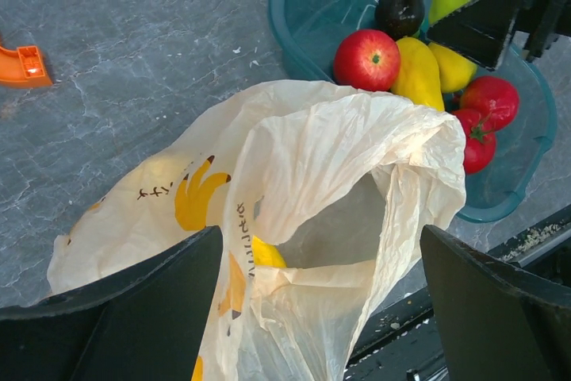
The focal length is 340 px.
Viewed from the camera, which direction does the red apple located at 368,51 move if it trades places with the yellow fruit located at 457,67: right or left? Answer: right
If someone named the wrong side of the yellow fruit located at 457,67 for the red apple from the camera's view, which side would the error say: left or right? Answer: right
